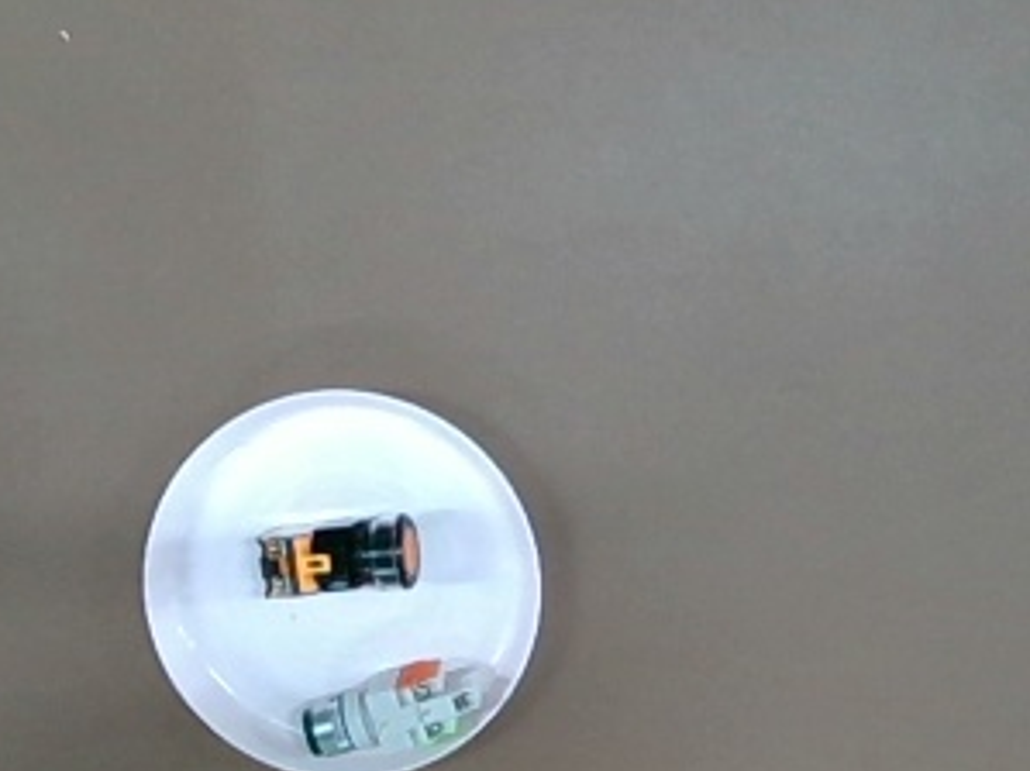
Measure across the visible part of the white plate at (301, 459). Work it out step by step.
Physical size ~ 18.2 cm
Edges: (146, 585), (539, 585)
Size in pixels = 539 - 146 = 393 px
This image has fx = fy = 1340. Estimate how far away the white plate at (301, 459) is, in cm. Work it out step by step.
Depth = focal length * physical size / size in pixels = 1340 * 18.2 / 393 = 62.1 cm
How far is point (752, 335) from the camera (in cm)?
60.8
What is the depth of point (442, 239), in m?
0.607
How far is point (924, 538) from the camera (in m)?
0.619
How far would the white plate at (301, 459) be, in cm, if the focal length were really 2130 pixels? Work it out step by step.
Depth = focal length * physical size / size in pixels = 2130 * 18.2 / 393 = 98.6 cm
